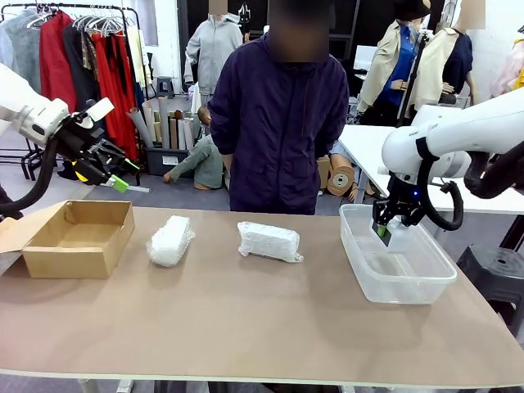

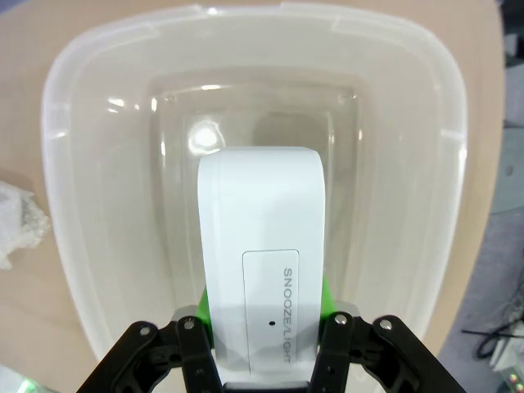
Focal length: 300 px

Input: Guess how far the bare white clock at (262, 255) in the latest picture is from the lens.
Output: 0.104 meters
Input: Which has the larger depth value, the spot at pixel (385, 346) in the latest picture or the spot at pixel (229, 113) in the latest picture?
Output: The spot at pixel (229, 113) in the latest picture
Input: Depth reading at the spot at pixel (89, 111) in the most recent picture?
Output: 0.221 meters
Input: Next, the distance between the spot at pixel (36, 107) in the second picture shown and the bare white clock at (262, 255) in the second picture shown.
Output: 0.272 meters
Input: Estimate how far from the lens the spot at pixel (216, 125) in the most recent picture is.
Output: 0.225 meters
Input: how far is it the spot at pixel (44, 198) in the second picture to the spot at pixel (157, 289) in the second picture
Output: 0.151 meters
